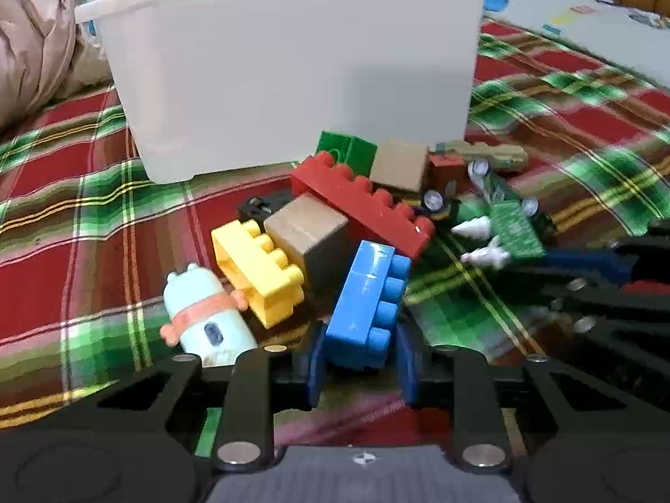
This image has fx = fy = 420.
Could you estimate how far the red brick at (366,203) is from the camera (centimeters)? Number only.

18.9

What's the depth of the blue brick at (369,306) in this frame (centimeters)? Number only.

14.7

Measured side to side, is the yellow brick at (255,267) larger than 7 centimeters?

nope

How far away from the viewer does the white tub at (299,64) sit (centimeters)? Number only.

22.9

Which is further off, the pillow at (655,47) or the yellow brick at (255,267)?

pillow

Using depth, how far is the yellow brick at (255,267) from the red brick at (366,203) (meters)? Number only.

0.058

